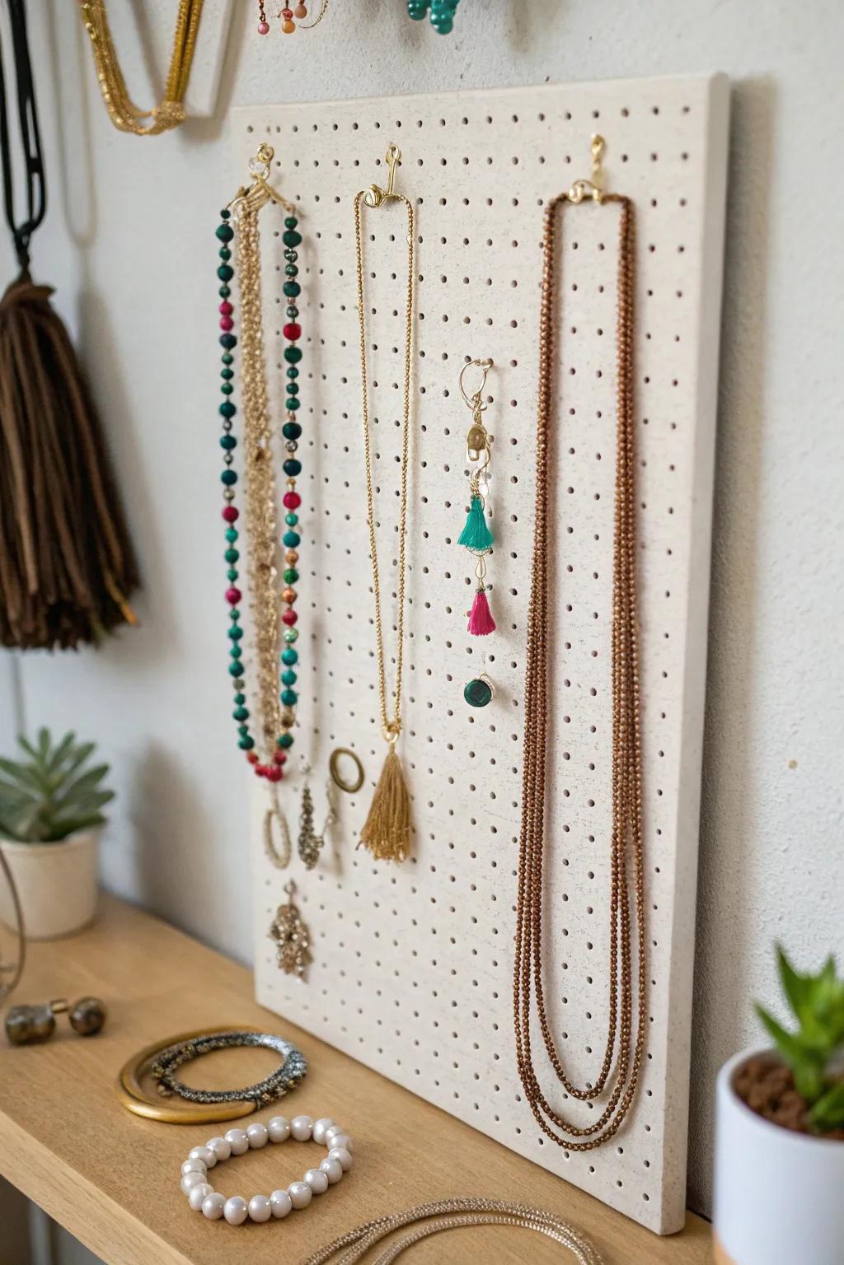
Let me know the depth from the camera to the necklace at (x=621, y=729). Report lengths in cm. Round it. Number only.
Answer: 71
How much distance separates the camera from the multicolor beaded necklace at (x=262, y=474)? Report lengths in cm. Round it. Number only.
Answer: 84
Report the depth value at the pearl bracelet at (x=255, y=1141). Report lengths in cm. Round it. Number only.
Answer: 79
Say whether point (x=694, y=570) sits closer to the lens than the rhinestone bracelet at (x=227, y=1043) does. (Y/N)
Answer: Y.
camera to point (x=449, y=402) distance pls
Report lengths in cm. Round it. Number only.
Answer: 75
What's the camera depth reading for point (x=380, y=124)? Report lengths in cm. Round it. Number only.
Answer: 75
